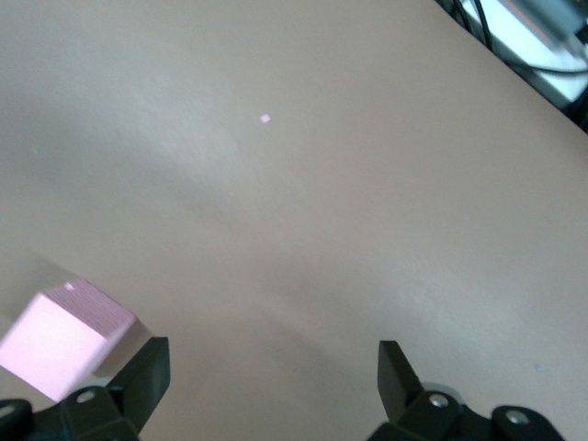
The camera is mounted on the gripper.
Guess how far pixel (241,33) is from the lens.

12.6 inches

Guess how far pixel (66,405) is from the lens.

3.9 inches

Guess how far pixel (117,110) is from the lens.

12.5 inches

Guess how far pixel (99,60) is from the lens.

12.4 inches

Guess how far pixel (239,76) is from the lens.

12.7 inches

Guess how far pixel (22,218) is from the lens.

12.5 inches

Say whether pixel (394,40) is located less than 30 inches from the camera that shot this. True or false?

true

